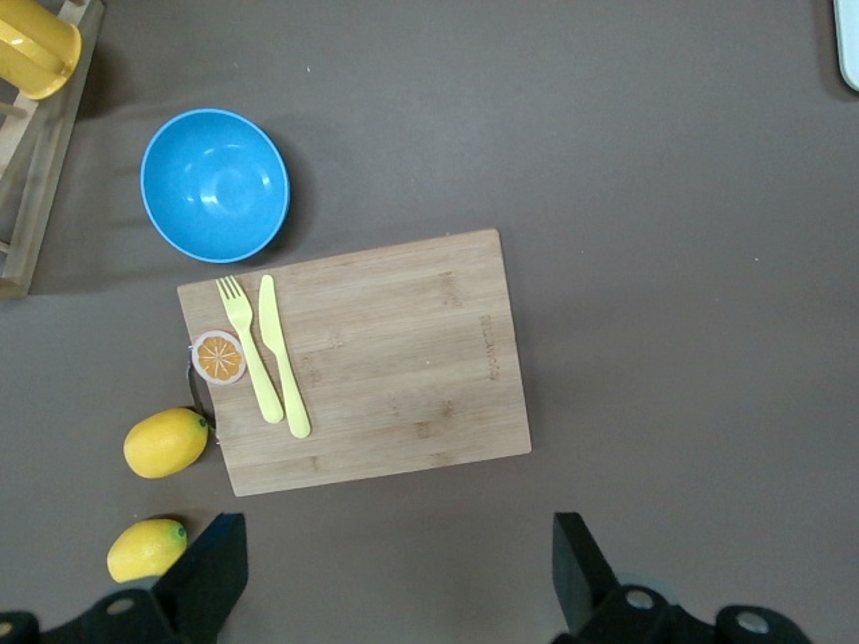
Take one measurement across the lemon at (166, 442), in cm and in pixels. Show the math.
Physical size ≈ 6.2 cm
Edge pixels: (153, 415), (180, 469)
Apparent size = √((180 − 153)² + (469 − 415)²) = 60 px
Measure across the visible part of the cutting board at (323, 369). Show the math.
Physical size ≈ 32.1 cm
Edge pixels: (209, 388), (514, 340)
Apparent size = √((514 − 209)² + (388 − 340)²) = 309 px
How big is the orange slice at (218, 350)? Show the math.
Physical size ≈ 5.7 cm
Edge pixels: (218, 330), (218, 384)
Apparent size = 384 − 330 = 54 px
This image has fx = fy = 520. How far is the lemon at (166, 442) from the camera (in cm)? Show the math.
Depth = focal length × physical size / apparent size = 520 × 6.2 / 60 = 53.7 cm
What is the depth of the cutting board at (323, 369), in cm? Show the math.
Depth = focal length × physical size / apparent size = 520 × 32.1 / 309 = 54.0 cm
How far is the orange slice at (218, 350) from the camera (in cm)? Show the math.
Depth = focal length × physical size / apparent size = 520 × 5.7 / 54 = 54.9 cm
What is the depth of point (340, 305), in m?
0.524
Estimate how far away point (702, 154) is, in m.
0.498
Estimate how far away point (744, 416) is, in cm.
54.8
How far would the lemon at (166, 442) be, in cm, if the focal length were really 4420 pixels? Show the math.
Depth = focal length × physical size / apparent size = 4420 × 6.2 / 60 = 456.7 cm
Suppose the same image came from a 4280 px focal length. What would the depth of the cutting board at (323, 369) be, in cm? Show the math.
Depth = focal length × physical size / apparent size = 4280 × 32.1 / 309 = 444.6 cm
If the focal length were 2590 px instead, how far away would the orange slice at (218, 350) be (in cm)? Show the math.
Depth = focal length × physical size / apparent size = 2590 × 5.7 / 54 = 273.4 cm
